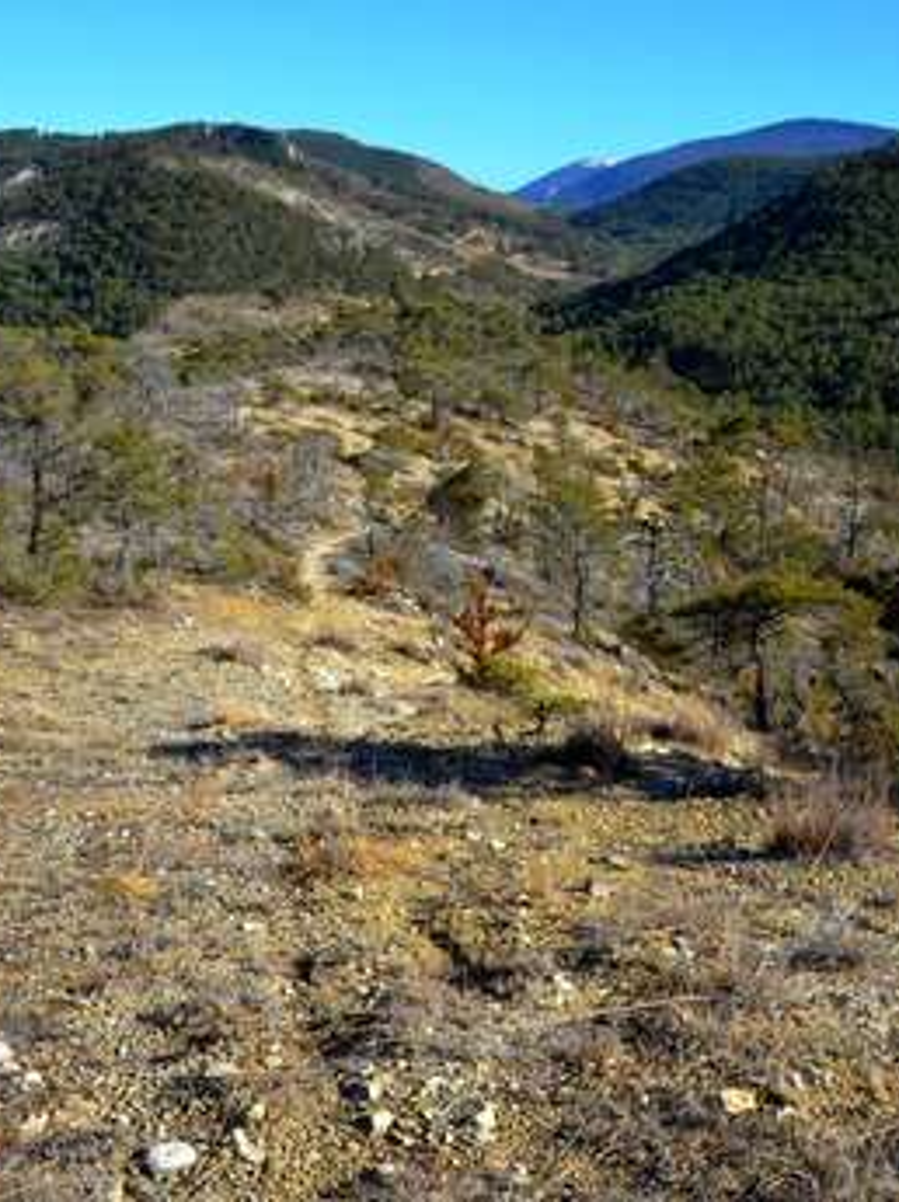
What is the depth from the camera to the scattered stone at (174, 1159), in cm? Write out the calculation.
Edge pixels: (143, 1162), (198, 1154)
Physical size across the view ≈ 19.0 cm
Size in pixels = √((198 - 143)² + (1162 - 1154)²) = 56 px
Focal length ≈ 1440 px
Distance from the camera = focal length · physical size / size in pixels = 1440 · 19.0 / 56 = 488.6 cm
